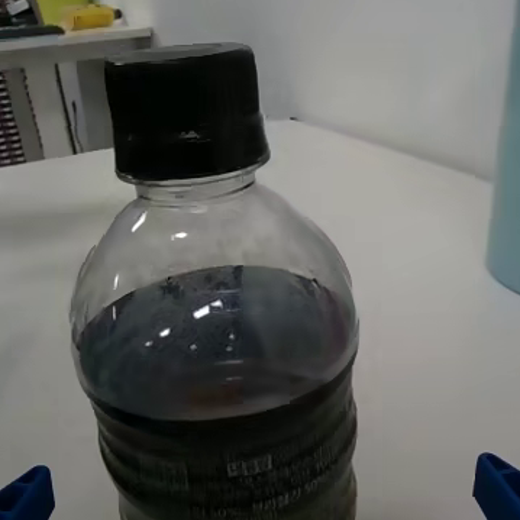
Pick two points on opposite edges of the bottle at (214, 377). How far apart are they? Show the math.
True size: about 6.0 cm
Edges: (80, 377), (351, 377)
Size in the image = 351 - 80 = 271 px
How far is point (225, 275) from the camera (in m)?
0.112
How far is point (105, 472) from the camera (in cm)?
26.5
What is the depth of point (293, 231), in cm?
12.2
